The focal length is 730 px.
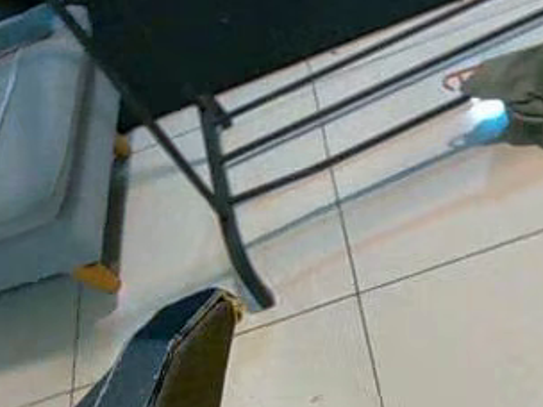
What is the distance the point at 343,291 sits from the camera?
1.136 meters

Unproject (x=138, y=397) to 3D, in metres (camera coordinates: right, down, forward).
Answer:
(-0.015, 0.022, 0.086)

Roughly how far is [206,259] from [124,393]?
1183 millimetres

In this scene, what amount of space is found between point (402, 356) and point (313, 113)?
0.537 m

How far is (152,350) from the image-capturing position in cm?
9.3

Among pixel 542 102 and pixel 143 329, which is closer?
pixel 143 329

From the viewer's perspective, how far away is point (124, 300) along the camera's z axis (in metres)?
1.275

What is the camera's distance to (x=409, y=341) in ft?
3.437

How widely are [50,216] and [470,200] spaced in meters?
0.644

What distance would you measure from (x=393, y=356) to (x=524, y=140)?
1.484 feet

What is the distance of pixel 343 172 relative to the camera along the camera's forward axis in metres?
1.286

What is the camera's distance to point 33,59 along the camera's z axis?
1.229m

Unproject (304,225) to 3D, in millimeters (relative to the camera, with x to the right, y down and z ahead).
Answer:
(58, 37, 1242)

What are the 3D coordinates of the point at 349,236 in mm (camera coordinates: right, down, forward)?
(130, 54, 1198)

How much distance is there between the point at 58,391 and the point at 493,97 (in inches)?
33.66

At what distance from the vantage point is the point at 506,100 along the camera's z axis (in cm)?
116.6

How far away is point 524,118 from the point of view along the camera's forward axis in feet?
3.851

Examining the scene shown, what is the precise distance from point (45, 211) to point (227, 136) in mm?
431

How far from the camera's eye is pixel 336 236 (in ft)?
3.958
